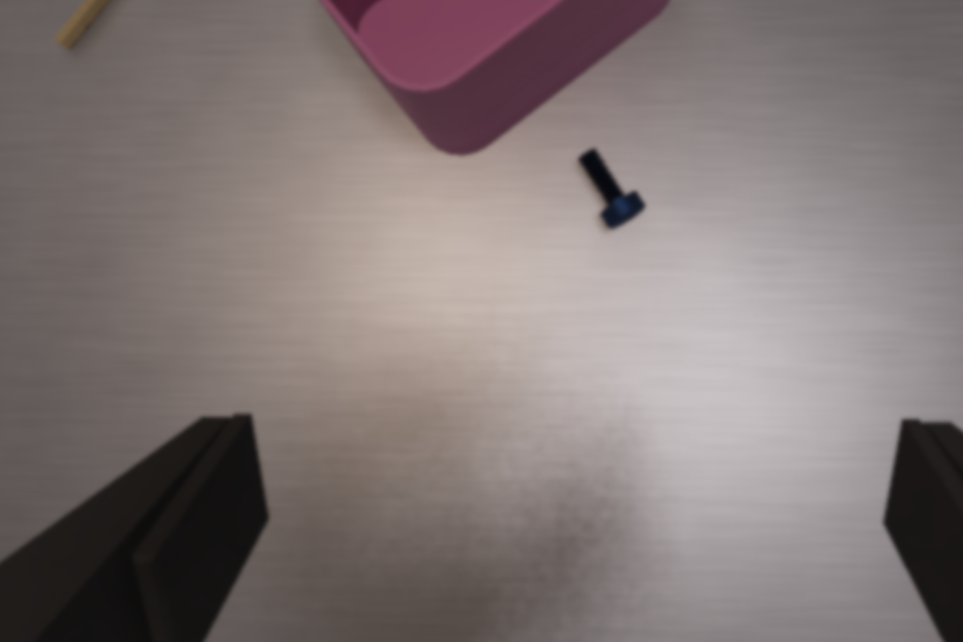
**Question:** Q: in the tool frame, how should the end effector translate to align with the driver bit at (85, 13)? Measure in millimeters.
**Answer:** 226 mm to the left / 27 mm up

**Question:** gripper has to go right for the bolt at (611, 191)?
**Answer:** yep

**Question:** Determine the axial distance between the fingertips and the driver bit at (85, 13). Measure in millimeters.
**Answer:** 290 mm

